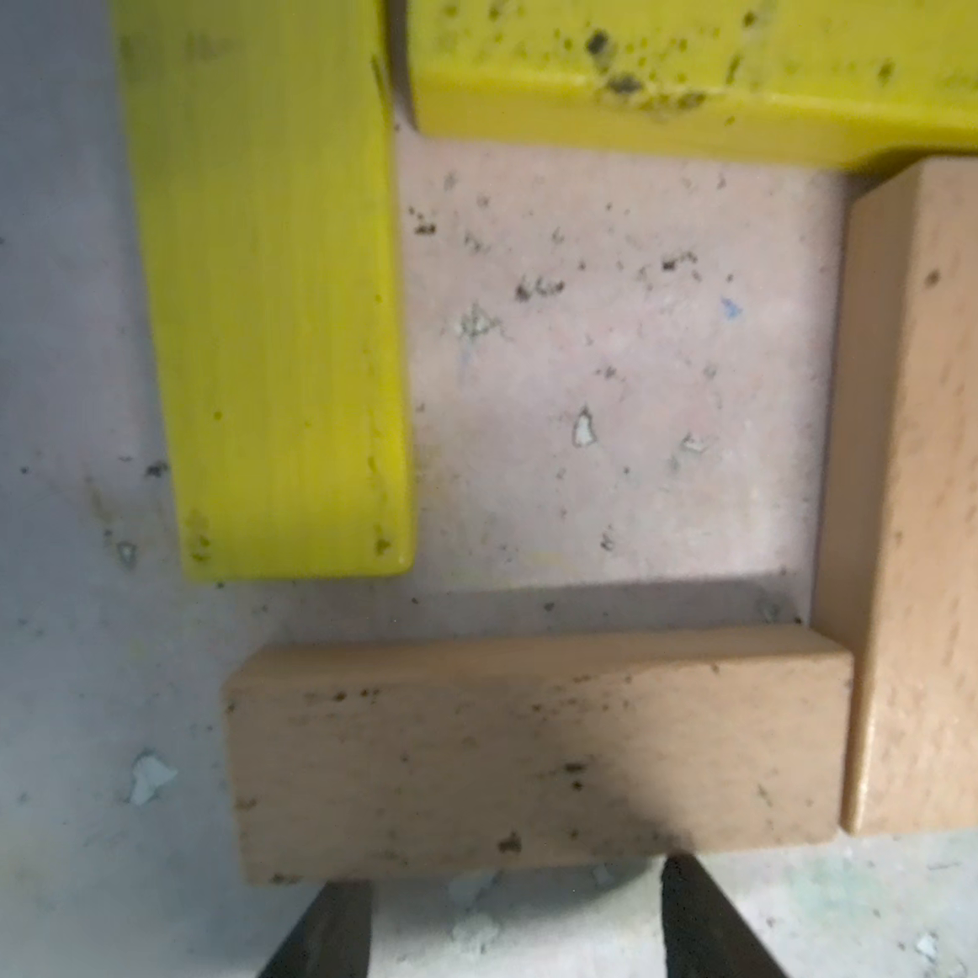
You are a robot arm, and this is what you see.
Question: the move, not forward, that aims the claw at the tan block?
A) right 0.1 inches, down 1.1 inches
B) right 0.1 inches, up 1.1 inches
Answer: B)

